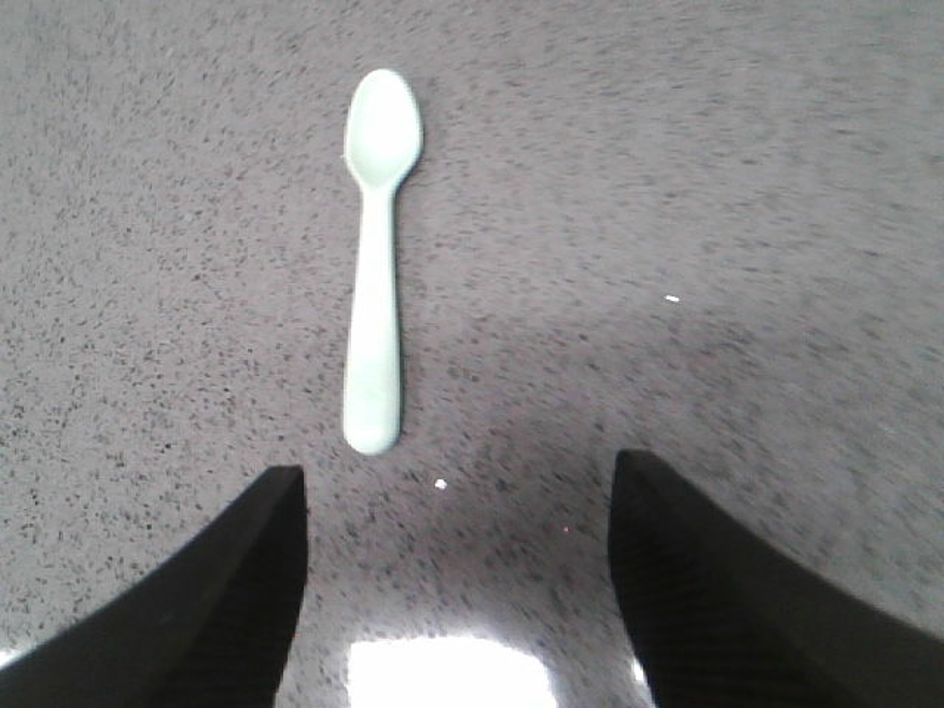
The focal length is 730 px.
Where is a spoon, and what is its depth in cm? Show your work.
Pixel: (385, 132)
Edge pixels: (380, 453), (384, 70)
Size in the image = sqrt((384 - 380)**2 + (453 - 70)**2) = 383 px
Real size ~ 16.2 cm
Distance = focal length * real size / size in the image = 730 * 16.2 / 383 = 30.9 cm
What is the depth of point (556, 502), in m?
0.262
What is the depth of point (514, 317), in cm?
28.5
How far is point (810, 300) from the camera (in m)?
0.269
